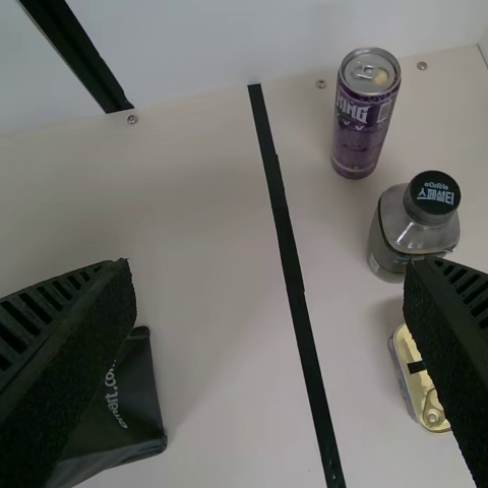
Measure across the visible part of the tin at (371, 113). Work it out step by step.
Real size ≈ 5.3 cm
Opposite edges: (335, 110), (391, 115)
Size in pixels = √((391 - 335)² + (115 - 110)²) = 56 px
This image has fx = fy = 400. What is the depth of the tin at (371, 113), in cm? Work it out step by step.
Distance from the camera = focal length × real size / size in pixels = 400 × 5.3 / 56 = 37.9 cm
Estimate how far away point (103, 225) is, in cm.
48.1
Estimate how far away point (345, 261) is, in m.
0.454
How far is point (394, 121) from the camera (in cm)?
51.3
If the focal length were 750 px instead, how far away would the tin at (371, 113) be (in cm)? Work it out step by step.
Distance from the camera = focal length × real size / size in pixels = 750 × 5.3 / 56 = 71.0 cm
